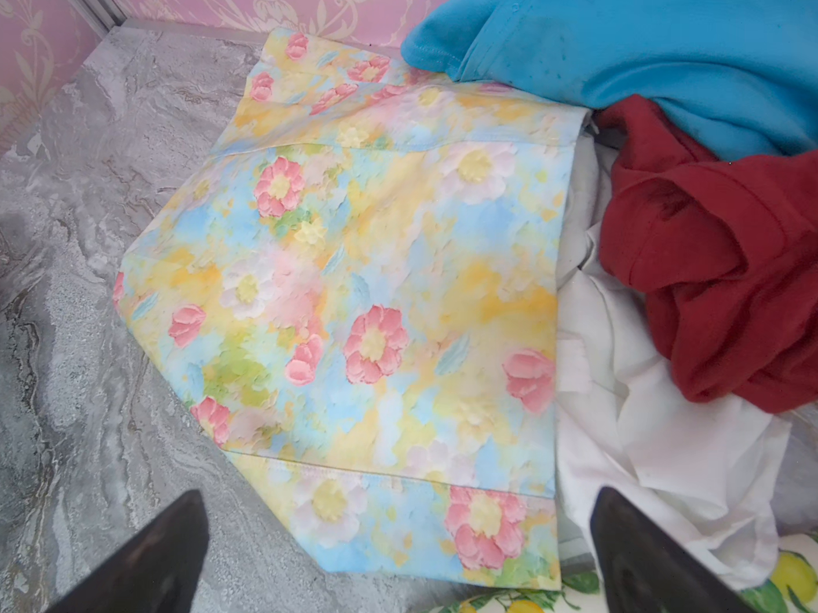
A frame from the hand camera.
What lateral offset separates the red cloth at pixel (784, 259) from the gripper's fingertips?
Something like 19.1 cm to the right.

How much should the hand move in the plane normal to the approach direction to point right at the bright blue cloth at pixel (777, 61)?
It's 21.5 cm to the right and 9.5 cm up.

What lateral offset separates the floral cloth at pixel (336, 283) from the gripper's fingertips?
Something like 3.9 cm to the left.

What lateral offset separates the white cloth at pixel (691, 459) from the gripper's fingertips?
Something like 15.7 cm to the right.

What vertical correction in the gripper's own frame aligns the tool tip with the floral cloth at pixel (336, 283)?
The up/down move of the end effector in its own frame that lines it up with the floral cloth at pixel (336, 283) is 3.9 cm down.

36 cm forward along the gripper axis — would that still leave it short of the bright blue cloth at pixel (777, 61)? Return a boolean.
false

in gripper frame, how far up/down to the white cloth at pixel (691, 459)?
The TCP, moving up or down in the end effector's frame to center on the white cloth at pixel (691, 459), needs to go 7.9 cm down.

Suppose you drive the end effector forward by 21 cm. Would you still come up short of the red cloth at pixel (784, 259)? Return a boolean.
false

